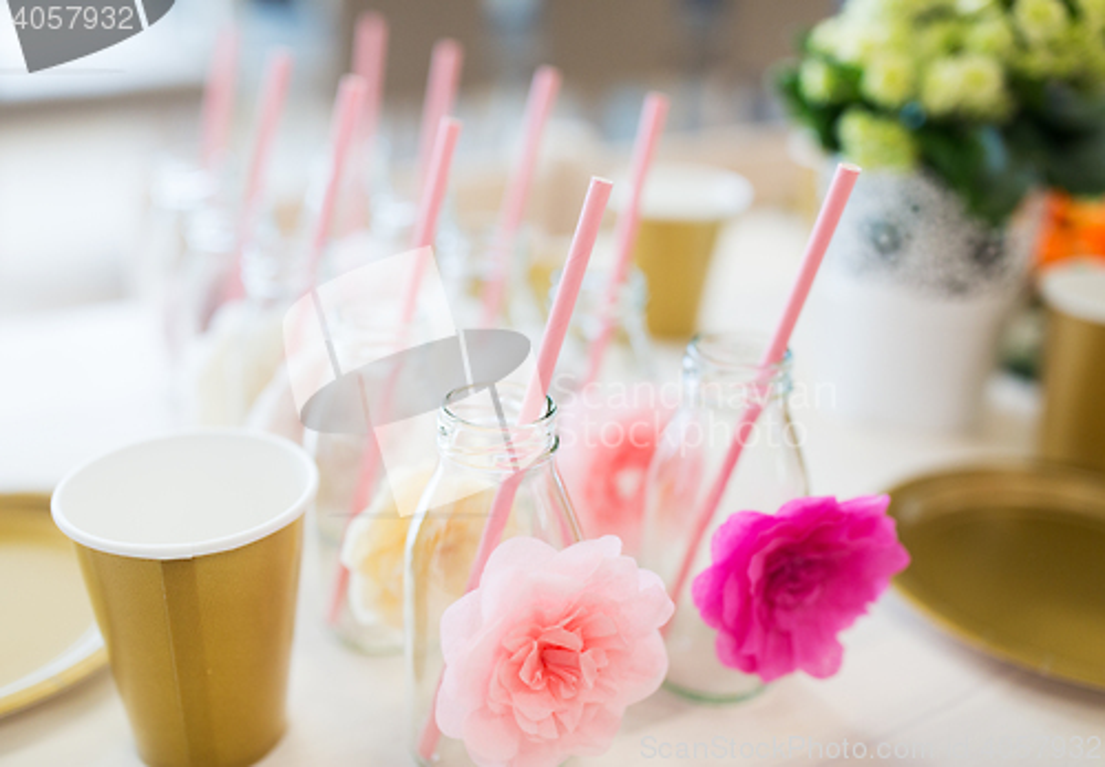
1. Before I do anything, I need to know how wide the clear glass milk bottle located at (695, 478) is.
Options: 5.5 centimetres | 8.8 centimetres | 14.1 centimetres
5.5 centimetres
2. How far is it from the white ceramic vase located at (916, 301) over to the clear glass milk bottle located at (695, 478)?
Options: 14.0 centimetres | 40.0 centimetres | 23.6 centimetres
23.6 centimetres
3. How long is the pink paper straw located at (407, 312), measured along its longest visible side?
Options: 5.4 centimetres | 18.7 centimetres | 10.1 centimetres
18.7 centimetres
